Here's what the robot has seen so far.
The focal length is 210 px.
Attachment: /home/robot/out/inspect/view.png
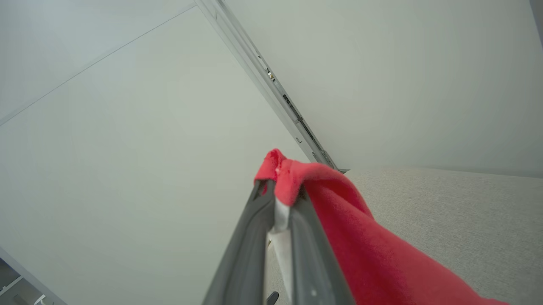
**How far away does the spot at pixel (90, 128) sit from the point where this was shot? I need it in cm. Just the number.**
63

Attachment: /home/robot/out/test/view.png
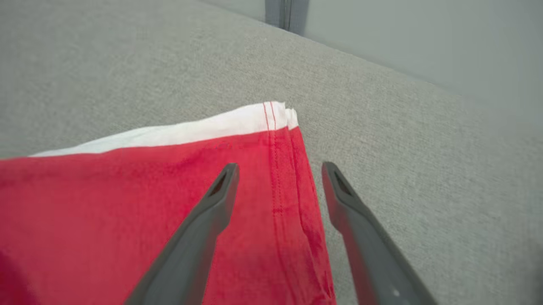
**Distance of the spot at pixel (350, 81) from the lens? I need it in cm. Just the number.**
21

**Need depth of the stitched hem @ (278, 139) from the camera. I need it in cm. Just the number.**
18

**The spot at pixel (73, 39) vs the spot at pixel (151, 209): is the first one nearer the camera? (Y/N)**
N.

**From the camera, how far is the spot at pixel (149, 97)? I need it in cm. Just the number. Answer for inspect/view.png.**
67

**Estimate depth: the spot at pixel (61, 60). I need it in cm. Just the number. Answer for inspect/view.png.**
59

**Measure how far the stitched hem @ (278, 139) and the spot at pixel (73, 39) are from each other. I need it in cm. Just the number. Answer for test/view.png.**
22

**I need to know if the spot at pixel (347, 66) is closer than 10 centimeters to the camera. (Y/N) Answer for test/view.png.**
N.

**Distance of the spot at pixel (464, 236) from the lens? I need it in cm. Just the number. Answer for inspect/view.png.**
33

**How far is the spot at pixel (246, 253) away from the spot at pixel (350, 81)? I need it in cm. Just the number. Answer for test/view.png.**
18

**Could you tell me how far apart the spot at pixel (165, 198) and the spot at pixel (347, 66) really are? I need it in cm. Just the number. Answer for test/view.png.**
21

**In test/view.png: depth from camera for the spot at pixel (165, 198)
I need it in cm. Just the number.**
16

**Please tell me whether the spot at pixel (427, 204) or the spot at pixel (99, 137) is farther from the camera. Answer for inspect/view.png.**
spot at pixel (99, 137)

